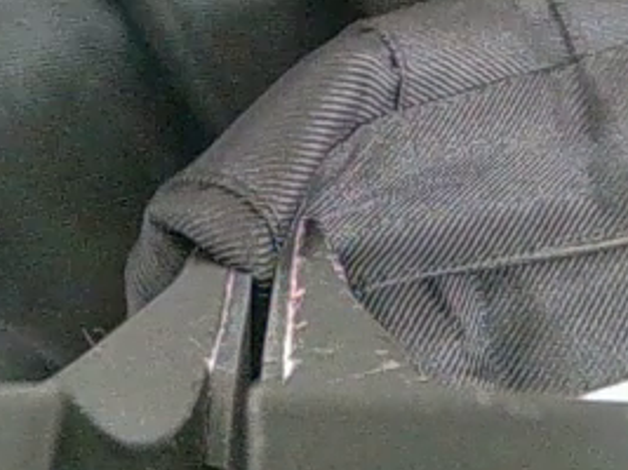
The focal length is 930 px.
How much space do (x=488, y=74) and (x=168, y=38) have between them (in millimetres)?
66

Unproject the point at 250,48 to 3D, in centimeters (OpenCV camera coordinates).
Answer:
(-1.4, -4.0, 19.6)

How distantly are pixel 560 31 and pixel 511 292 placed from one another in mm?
51

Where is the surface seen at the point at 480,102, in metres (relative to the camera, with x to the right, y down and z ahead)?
(0.031, -0.025, 0.170)

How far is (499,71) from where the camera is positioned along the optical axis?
172mm

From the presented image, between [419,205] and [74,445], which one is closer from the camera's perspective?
[74,445]

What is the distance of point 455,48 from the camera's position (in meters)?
0.169

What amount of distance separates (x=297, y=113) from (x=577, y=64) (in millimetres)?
61

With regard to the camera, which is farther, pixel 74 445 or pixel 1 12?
pixel 1 12

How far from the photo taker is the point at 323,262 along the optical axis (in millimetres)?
121

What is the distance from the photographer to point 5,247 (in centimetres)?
19.6

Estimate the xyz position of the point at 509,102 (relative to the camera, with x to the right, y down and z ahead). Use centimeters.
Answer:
(3.7, -2.5, 17.2)

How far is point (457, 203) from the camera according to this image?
169mm

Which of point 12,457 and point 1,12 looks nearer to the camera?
point 12,457

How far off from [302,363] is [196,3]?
0.117 m

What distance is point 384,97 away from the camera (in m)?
0.163

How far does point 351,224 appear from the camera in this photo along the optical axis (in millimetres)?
162

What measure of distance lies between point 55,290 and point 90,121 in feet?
0.126

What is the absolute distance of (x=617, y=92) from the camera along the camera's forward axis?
17.7 centimetres

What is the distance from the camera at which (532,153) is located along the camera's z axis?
0.173 m
